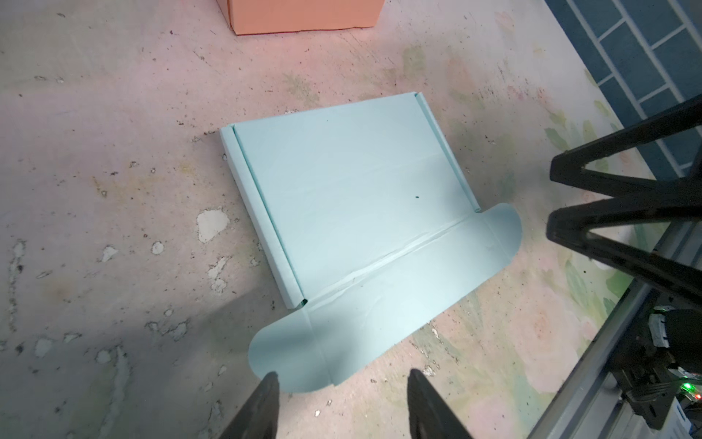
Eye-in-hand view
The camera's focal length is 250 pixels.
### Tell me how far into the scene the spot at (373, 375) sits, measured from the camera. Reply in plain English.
Relative to the camera, the spot at (373, 375) sits at a depth of 6.8 in.

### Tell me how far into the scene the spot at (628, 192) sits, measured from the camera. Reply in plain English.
Relative to the camera, the spot at (628, 192) sits at a depth of 5.7 in.

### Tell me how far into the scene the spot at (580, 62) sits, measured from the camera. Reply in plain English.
Relative to the camera, the spot at (580, 62) sits at a depth of 16.3 in.

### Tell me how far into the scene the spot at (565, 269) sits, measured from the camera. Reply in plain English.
Relative to the camera, the spot at (565, 269) sits at a depth of 10.6 in.

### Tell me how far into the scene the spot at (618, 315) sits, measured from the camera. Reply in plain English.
Relative to the camera, the spot at (618, 315) sits at a depth of 11.0 in.

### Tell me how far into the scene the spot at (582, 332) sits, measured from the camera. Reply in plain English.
Relative to the camera, the spot at (582, 332) sits at a depth of 10.0 in.

